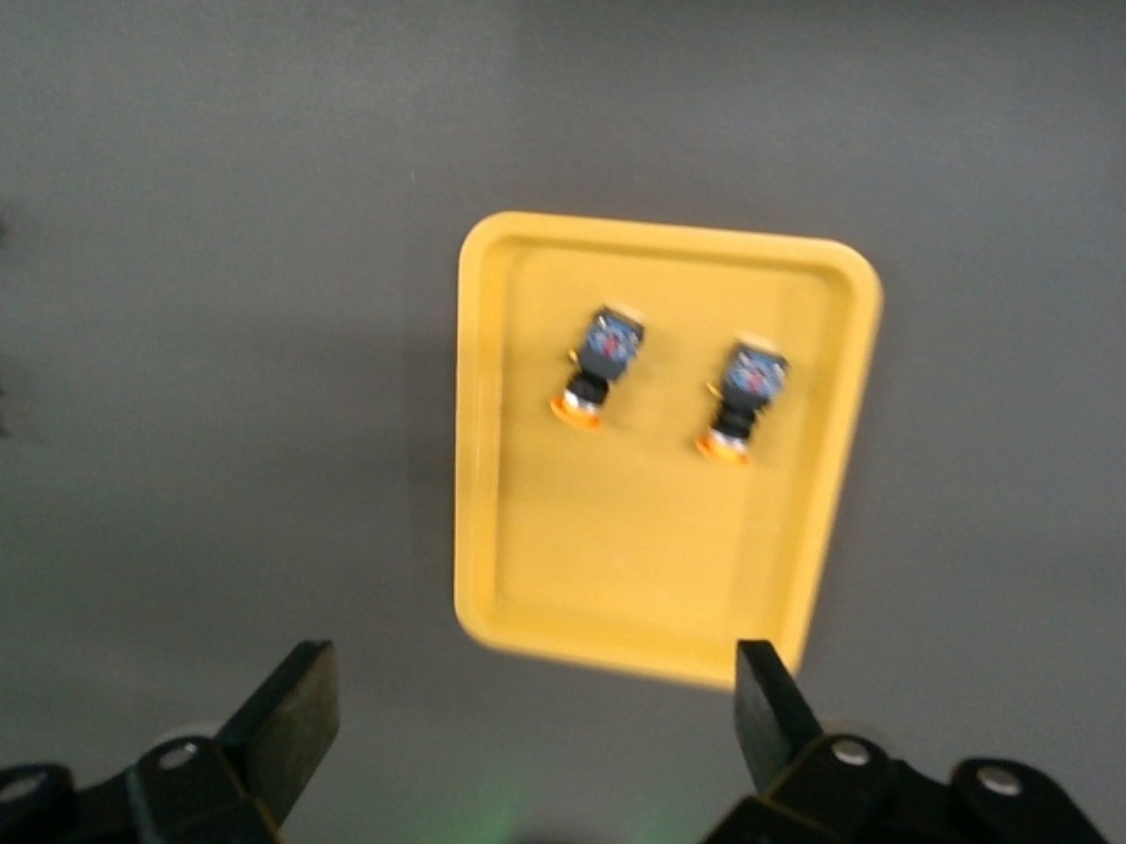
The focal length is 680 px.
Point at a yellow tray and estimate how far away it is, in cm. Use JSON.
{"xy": [616, 549], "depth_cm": 53.2}
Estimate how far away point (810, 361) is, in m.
0.460
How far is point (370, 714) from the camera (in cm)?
63.0
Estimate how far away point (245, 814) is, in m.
0.085
